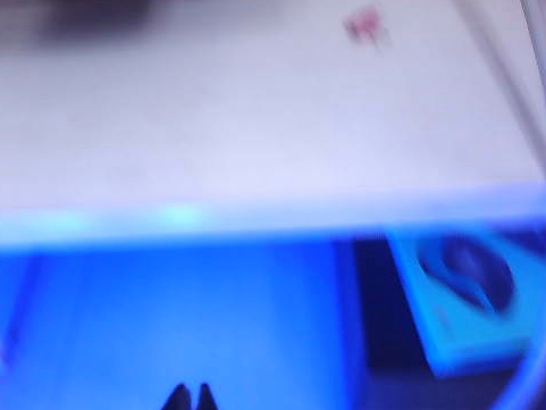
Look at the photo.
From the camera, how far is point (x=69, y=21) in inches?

11.4 inches

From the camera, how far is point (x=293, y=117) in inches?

9.5 inches

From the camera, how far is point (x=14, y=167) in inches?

9.3 inches

